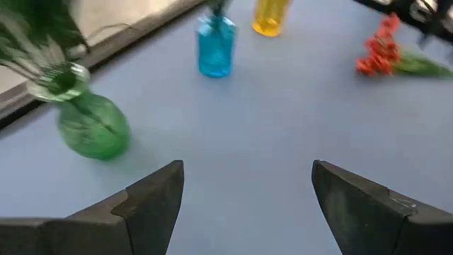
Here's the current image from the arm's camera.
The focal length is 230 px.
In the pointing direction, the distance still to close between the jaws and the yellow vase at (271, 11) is 40.7 centimeters.
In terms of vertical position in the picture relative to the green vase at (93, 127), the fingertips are further down.
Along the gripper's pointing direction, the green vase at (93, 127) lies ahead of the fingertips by 14.4 centimeters.
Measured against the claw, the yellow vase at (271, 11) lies right.
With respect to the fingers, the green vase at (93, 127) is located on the left.
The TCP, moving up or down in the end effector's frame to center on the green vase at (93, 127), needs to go 2.9 centimeters down.
